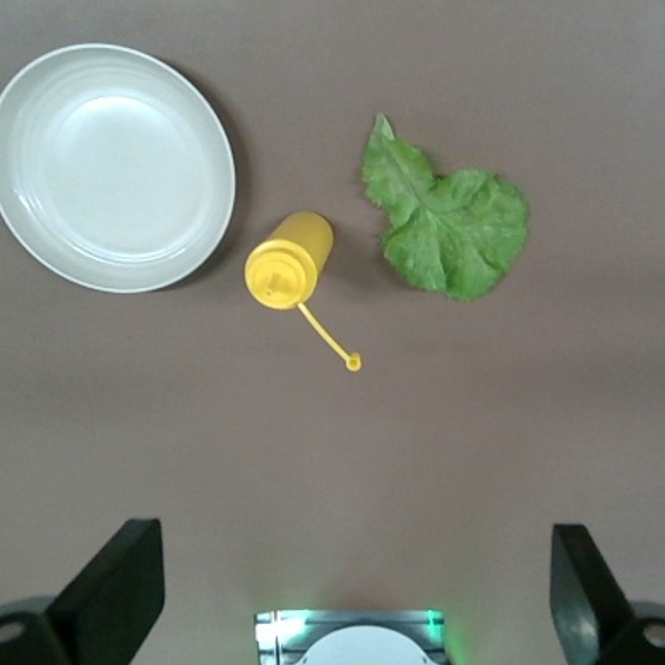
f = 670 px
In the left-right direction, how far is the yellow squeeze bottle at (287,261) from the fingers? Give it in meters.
Left by 0.064 m
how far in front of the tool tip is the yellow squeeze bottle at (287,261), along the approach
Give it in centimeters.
Roughly 27.1 cm
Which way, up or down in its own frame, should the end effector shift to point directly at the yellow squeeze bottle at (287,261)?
Up
